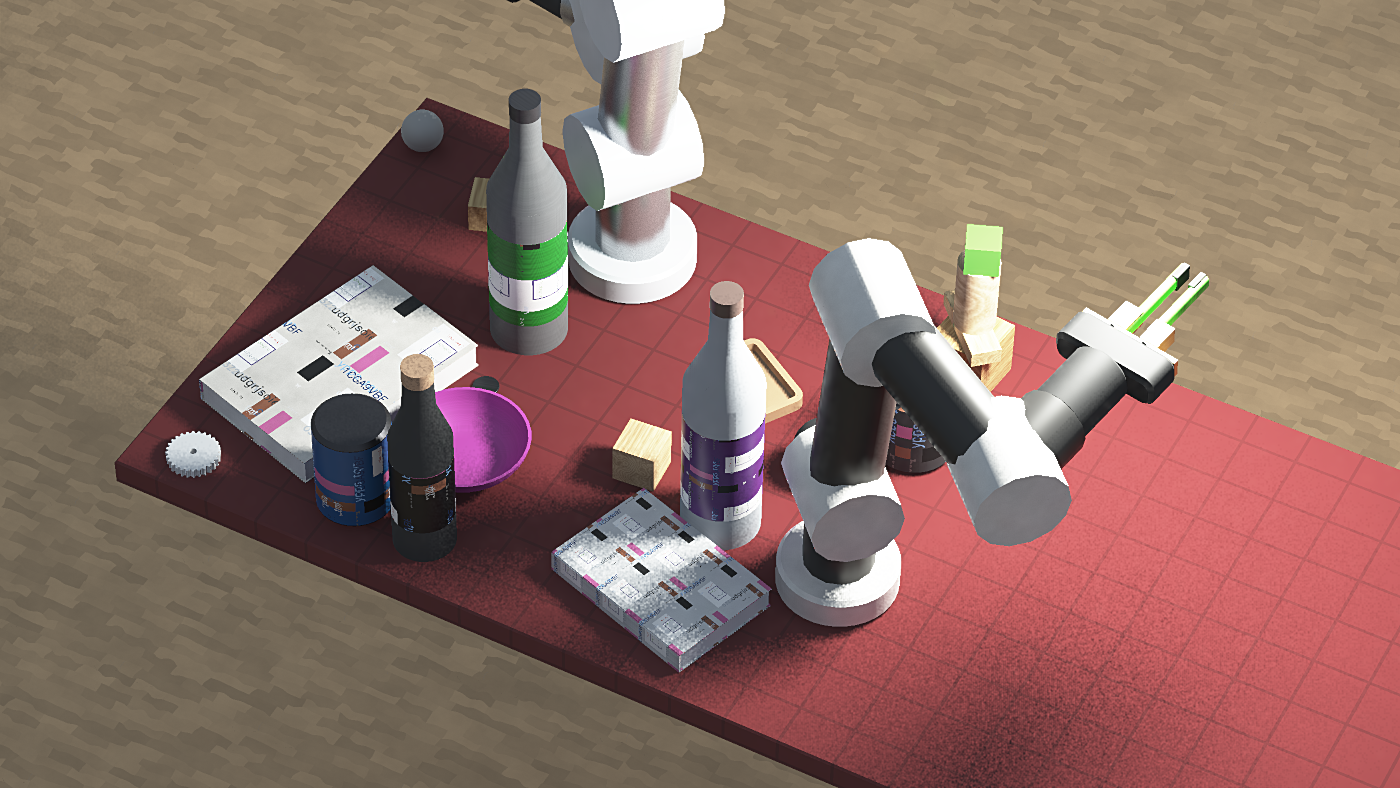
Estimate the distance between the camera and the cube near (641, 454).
4.09 metres
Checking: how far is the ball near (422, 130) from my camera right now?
4.40 metres
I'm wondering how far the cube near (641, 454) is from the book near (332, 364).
0.32 metres
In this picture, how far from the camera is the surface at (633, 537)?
4.04 metres
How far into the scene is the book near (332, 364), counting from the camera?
4.18 metres
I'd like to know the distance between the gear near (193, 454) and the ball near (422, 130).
0.46 metres
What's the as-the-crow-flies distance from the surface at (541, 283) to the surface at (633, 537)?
0.28 metres
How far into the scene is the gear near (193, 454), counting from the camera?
4.13 metres
